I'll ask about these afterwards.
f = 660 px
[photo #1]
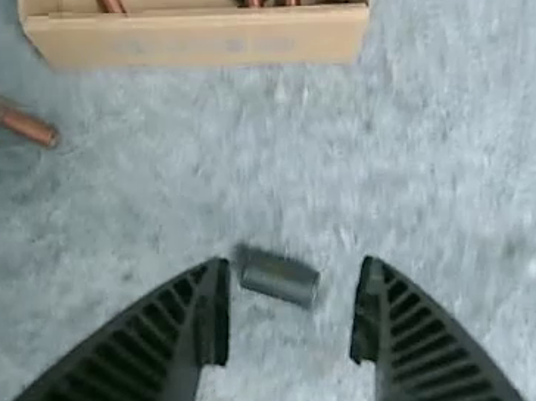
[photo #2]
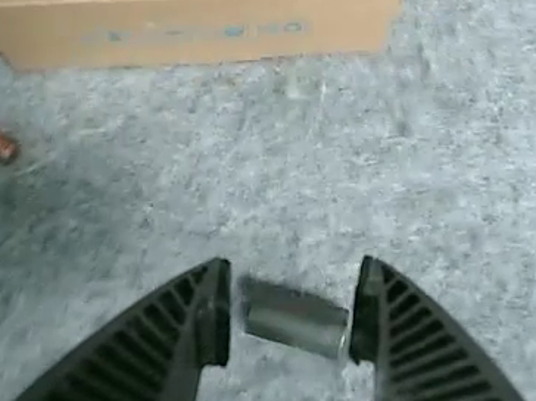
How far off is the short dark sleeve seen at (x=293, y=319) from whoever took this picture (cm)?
Close to 23.0 centimeters.

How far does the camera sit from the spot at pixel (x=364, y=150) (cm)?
26.1 centimeters or so.

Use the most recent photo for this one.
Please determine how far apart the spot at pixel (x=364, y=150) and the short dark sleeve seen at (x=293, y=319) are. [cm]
Roughly 7.4 centimeters in a straight line.

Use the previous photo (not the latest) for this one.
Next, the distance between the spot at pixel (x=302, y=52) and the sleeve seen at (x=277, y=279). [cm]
11.0 centimeters

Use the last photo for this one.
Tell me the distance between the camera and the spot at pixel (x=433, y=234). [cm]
Roughly 25.2 centimeters.

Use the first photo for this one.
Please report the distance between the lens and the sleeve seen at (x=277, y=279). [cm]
Maybe 30.0 centimeters.

